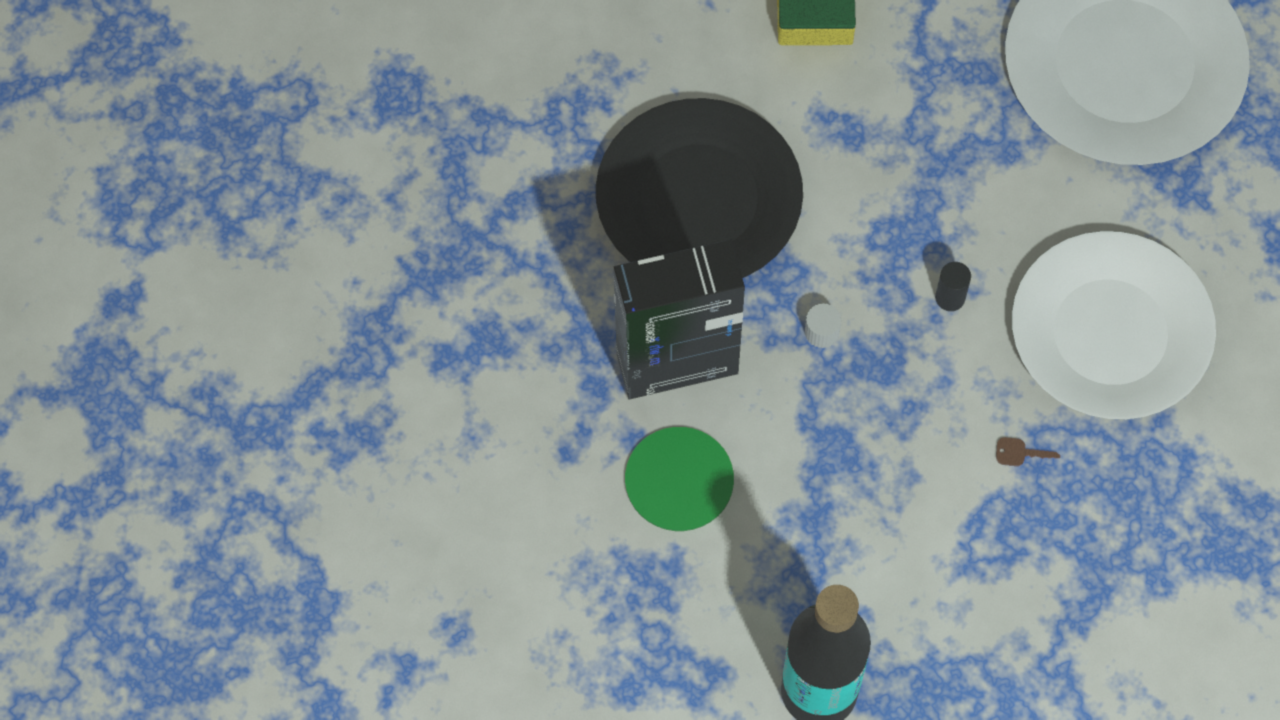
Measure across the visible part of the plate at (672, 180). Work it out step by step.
Real size ≈ 17.1 cm
Opposite edges: (598, 170), (802, 198)
Size in pixels = √((802 − 598)² + (198 − 170)²) = 206 px
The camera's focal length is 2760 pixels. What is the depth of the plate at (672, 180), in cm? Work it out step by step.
Depth = focal length × real size ÷ size in pixels = 2760 × 17.1 ÷ 206 = 229.1 cm
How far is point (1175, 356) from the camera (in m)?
2.231
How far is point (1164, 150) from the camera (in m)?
2.294
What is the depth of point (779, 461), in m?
2.209
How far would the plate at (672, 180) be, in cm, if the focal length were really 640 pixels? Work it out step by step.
Depth = focal length × real size ÷ size in pixels = 640 × 17.1 ÷ 206 = 53.1 cm
